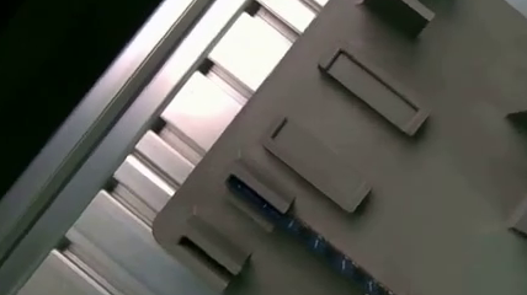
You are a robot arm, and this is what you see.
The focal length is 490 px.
To fit around the grey holder block at x=366, y=80, the fingers should spread 17 millimetres.
The overall length of the grey holder block at x=366, y=80 works out to 56 millimetres.
In camera coordinates, the grey holder block at x=366, y=80 has a depth of 239 millimetres.
